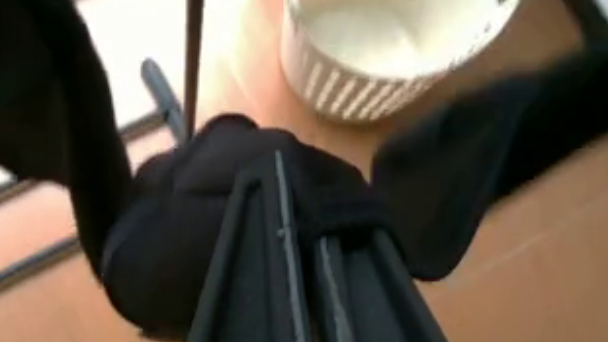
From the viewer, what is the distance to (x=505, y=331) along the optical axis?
1.426 metres

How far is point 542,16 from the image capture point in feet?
5.504

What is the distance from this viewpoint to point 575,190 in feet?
5.065

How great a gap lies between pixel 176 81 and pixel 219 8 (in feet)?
0.709

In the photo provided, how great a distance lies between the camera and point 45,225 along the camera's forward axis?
1.299m

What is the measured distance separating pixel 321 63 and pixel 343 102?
0.155m

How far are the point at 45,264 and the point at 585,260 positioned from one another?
47.39 inches

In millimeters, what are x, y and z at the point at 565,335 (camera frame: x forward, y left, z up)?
(1449, -581, -368)

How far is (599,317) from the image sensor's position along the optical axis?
1475 mm

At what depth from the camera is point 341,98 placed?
1.317 metres

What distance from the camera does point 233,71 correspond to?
1478 mm

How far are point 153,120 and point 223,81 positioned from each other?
0.638 ft

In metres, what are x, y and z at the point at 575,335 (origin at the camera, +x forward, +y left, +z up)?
(1.454, -0.604, -0.369)

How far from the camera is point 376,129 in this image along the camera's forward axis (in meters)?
1.498

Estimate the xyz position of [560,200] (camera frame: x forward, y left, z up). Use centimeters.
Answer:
(153.1, -59.2, -7.0)

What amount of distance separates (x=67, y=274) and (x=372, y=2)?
0.948 m

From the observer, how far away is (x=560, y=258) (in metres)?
1.493
